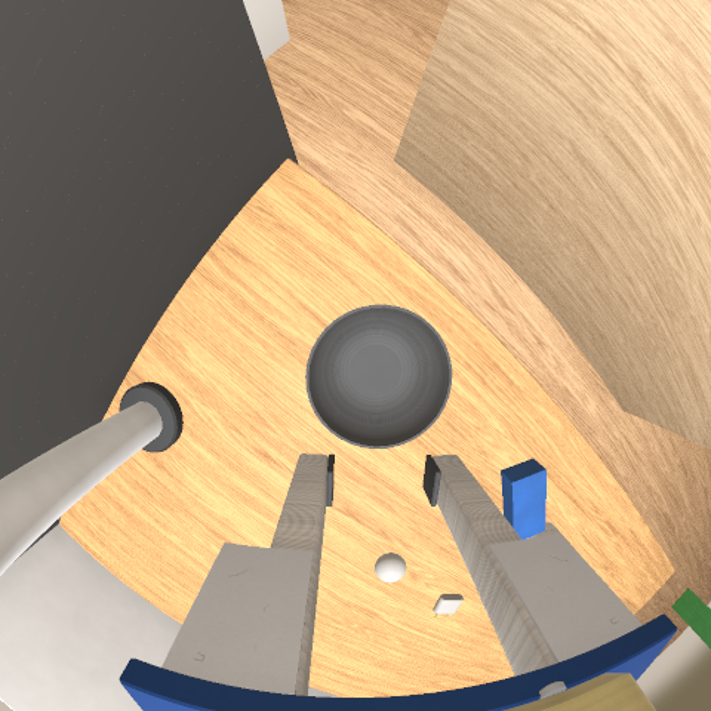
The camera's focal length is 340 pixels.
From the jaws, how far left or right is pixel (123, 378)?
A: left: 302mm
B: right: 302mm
A
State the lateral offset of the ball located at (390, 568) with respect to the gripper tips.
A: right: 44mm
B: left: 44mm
A
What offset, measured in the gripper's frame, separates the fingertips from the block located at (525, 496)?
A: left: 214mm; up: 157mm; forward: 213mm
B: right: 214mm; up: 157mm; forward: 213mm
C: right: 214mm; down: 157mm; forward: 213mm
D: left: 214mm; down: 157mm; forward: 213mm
C
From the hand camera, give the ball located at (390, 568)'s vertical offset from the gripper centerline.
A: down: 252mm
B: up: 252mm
A
